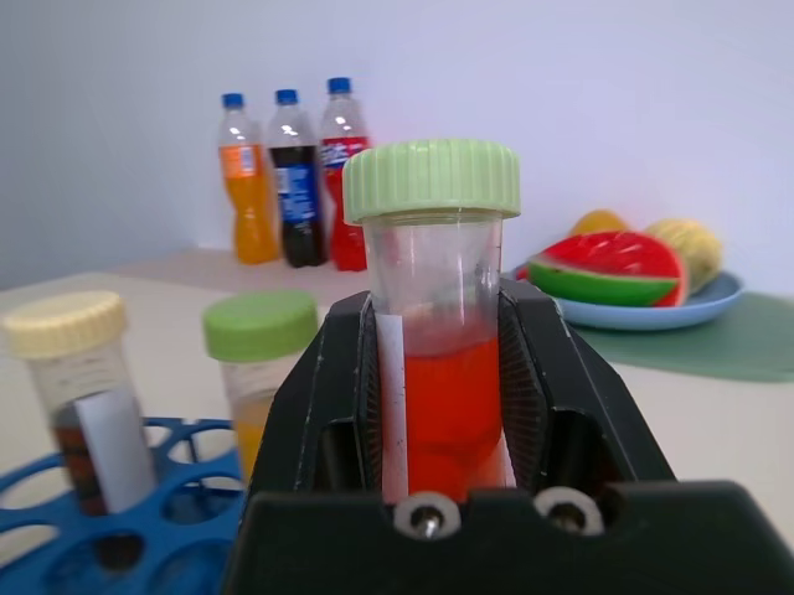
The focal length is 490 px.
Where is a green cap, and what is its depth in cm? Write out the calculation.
Position in the image: (417, 174)
Edges: (344, 184), (517, 176)
Size in the image = sqrt((517 - 344)**2 + (184 - 176)**2) = 173 px
True size ~ 3.0 cm
Distance from the camera = focal length * true size / size in the image = 490 * 3.0 / 173 = 8.5 cm
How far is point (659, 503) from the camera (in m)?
0.06
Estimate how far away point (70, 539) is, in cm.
15.8
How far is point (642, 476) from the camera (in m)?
0.06
